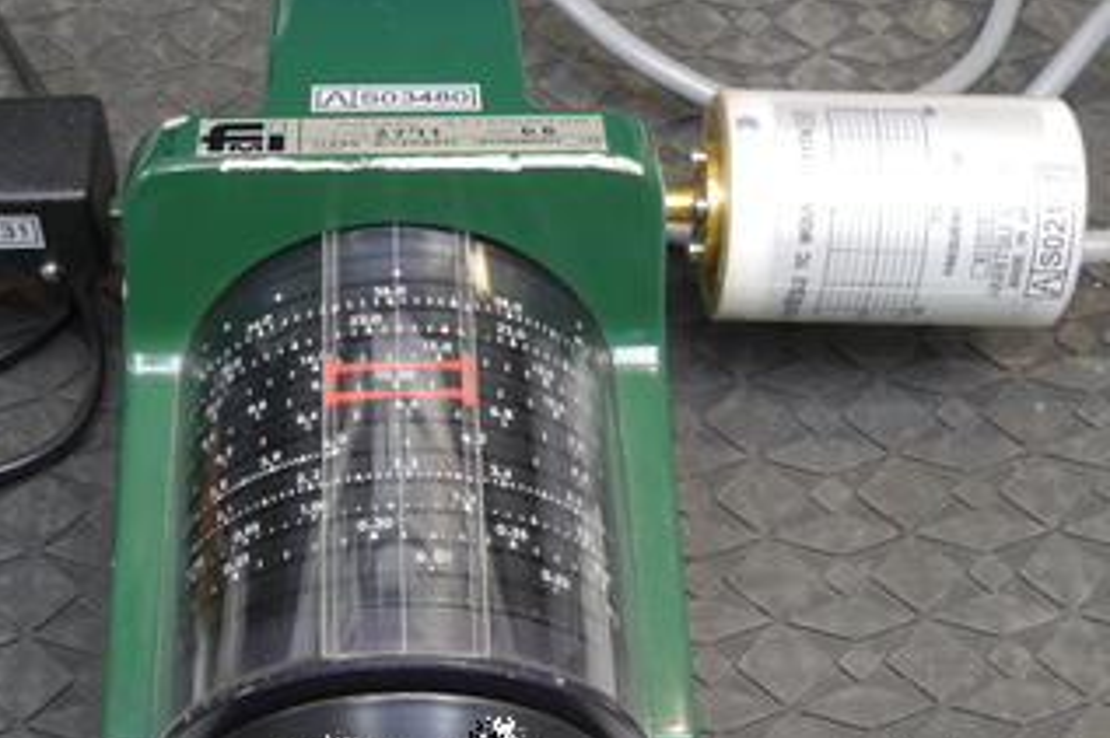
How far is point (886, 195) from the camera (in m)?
0.494
